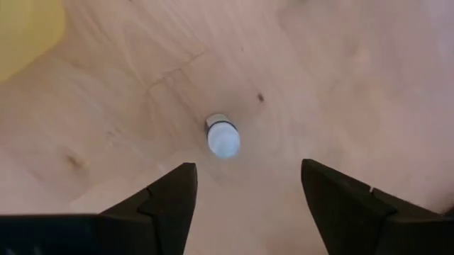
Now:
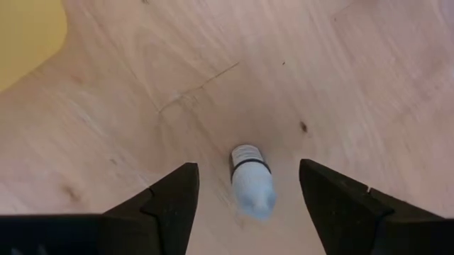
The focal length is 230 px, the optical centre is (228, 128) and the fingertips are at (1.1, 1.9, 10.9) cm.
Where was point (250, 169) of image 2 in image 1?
[220, 128]
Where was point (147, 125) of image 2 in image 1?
[137, 101]
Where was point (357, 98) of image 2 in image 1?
[300, 74]
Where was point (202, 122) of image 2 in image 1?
[182, 98]
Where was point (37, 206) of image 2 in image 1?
[44, 175]
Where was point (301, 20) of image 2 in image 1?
[254, 17]
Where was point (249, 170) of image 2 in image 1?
[219, 128]
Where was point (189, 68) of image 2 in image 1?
[168, 53]
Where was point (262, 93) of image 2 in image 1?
[228, 72]
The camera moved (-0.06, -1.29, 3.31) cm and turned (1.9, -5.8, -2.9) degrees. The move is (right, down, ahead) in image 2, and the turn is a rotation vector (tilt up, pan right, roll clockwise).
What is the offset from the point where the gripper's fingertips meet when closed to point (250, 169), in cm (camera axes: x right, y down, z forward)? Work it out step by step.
In image 1: (220, 128)
Lens distortion: small
Without the rotation = (220, 128) rotated by (-1.9, 5.8, 2.9) degrees = (243, 136)
Shift in y = 136 - 169 = -33 px
Pixels from centre = 136 - 128 = 8 px
Depth = (focal length · move down - pixels from centre · move ahead) / shift = (230 · (-1.29) - 8 · 3.31) / (-33) = (-296.7 - 26.48) / (-33) = -323.18 / (-33) = 9.8 cm
Right of the camera = (x - centre x) · depth / focal length = (250 - 228) · 9.8 / 230 = 0.9 cm
Down from the camera = (y - centre y) · depth / focal length = (169 - 128) · 9.8 / 230 = 1.7 cm
Offset = (right, down, depth) - fingertips = (0.9, 1.7, 9.8) - (1.1, 1.9, 10.9) = (-0.2, -0.2, -1.1) cm
Between the fingers? yes
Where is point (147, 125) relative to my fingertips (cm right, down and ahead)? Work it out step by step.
In image 1: (137, 101)
Lens distortion: small
Without the rotation = (137, 101) rotated by (-1.9, 5.8, 2.9) degrees = (164, 106)
Shift in y = 106 - 125 = -19 px
Pixels from centre = 106 - 128 = -22 px
Depth = (focal length · move down - pixels from centre · move ahead) / shift = (230 · (-1.29) - (-22) · 3.31) / (-19) = (-296.7 - (-72.82)) / (-19) = -223.88 / (-19) = 11.8 cm
Right of the camera = (x - centre x) · depth / focal length = (147 - 228) · 11.8 / 230 = -4.2 cm
Down from the camera = (y - centre y) · depth / focal length = (125 - 128) · 11.8 / 230 = -0.2 cm
Offset = (right, down, depth) - fingertips = (-4.2, -0.2, 11.8) - (1.1, 1.9, 10.9) = (-5.3, -2.1, 0.9) cm
Between the fingers? no
